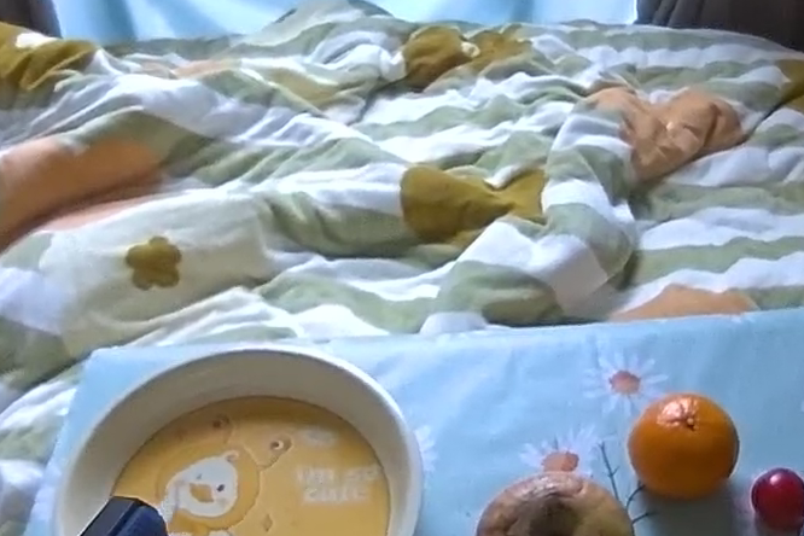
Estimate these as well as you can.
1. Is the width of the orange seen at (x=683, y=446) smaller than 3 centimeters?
no
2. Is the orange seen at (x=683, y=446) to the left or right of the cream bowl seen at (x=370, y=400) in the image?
right
